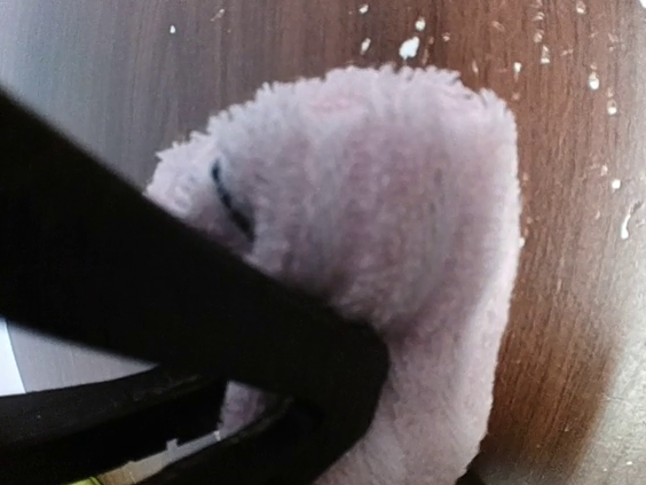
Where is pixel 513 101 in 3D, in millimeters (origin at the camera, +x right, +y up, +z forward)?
(39, 29, 69)

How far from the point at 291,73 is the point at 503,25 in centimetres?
5.5

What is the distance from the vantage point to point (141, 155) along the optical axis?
137 millimetres

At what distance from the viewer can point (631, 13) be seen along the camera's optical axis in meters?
0.05

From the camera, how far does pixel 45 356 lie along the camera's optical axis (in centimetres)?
27.5

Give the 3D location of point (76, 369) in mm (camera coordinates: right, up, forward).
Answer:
(-176, -89, 226)

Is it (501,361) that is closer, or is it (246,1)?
(501,361)

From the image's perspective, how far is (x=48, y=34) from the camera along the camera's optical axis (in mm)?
187

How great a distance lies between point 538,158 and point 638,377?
0.05 meters

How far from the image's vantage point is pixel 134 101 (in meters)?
0.14

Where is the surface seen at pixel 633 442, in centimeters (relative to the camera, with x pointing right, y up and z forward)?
(7.4, -4.7, 6.2)

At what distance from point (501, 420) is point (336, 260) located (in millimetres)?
64

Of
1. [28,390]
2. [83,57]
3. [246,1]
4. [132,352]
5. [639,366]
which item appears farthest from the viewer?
[28,390]

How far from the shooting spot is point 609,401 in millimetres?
66

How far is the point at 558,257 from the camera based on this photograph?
0.07m

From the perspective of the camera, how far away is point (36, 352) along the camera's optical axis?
0.967ft

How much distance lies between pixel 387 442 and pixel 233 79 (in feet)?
0.34

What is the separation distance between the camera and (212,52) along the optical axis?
109 mm

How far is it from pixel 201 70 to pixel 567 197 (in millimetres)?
111

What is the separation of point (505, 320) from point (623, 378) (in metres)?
0.03

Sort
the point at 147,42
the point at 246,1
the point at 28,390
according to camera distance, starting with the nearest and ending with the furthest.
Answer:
the point at 246,1
the point at 147,42
the point at 28,390

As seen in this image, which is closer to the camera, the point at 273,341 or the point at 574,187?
the point at 273,341

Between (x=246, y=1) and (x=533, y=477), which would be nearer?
(x=533, y=477)
